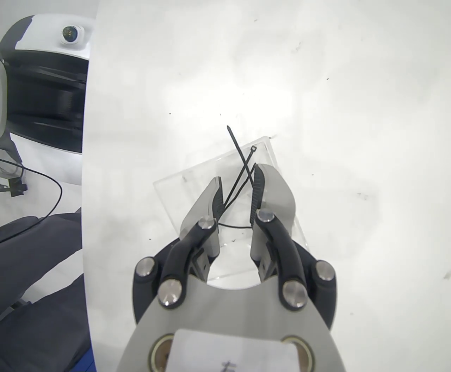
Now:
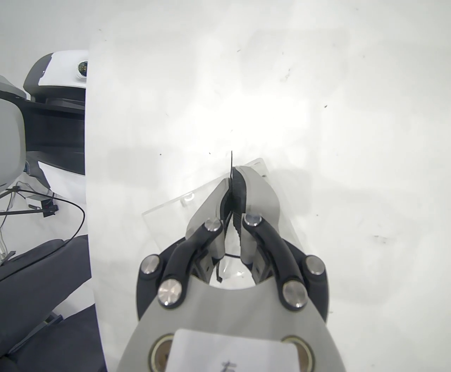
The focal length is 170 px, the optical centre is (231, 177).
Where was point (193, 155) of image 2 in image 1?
[204, 115]
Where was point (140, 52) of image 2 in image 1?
[157, 10]
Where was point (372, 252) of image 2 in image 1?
[353, 206]
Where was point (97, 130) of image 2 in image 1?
[103, 86]
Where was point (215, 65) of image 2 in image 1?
[233, 31]
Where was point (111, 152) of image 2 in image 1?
[116, 109]
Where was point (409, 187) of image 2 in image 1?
[386, 152]
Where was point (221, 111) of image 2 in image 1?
[235, 75]
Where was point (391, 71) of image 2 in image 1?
[380, 54]
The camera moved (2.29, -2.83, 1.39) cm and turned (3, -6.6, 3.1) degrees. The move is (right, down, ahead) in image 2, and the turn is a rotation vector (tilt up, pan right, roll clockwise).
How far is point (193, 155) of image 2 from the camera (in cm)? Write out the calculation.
Same point in image 1: (204, 115)
Lens distortion: small
Corrected for the turn = (204, 115) rotated by (-3, 6.6, -3.1) degrees = (221, 127)
Disparity in x = 221 − 193 = 28 px
Pixels from centre = 221 − 231 = -10 px
Depth = (focal length × move right − pixels from centre × move ahead) ÷ disparity = (170 × 2.29 − (-10) × 1.39) ÷ 28 = (389.3 − (-13.9)) ÷ 28 = 403.2 ÷ 28 = 14.4 cm
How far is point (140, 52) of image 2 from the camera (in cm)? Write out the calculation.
Same point in image 1: (157, 10)
Lens distortion: too large to triangulate
Depth by eye ≈ 14.1 cm
